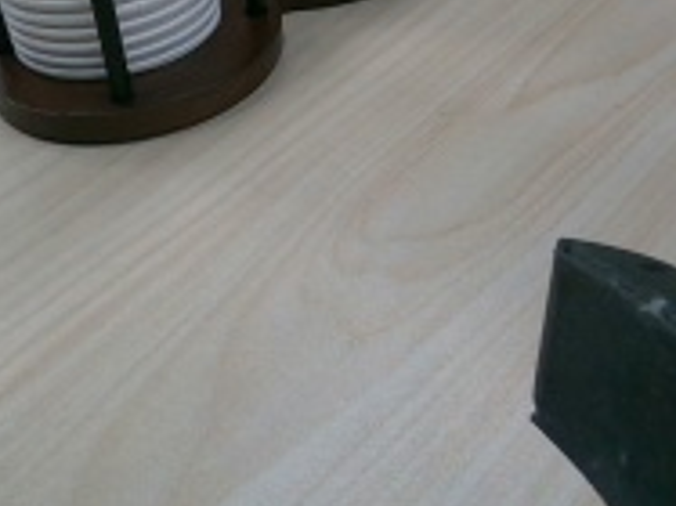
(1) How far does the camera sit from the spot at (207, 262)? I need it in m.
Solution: 0.194 m
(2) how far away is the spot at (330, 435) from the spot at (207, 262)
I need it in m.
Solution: 0.058 m
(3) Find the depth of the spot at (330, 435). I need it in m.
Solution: 0.158 m
